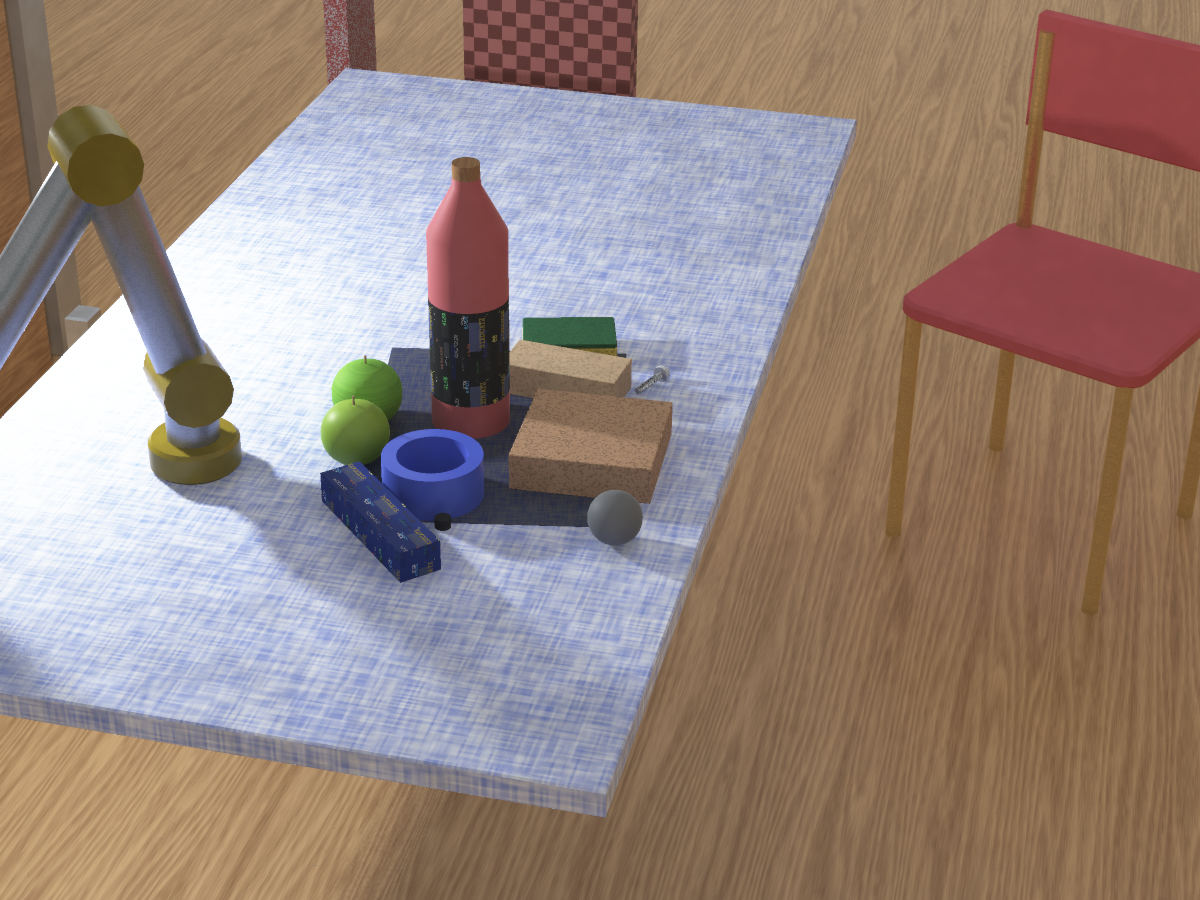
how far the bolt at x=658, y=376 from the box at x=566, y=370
0.4 feet.
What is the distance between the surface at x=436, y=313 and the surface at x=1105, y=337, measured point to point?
4.9 feet.
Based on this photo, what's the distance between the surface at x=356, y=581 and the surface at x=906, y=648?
5.1 feet.
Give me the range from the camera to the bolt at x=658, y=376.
8.1 feet.
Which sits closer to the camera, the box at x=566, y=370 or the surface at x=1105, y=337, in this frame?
The box at x=566, y=370.
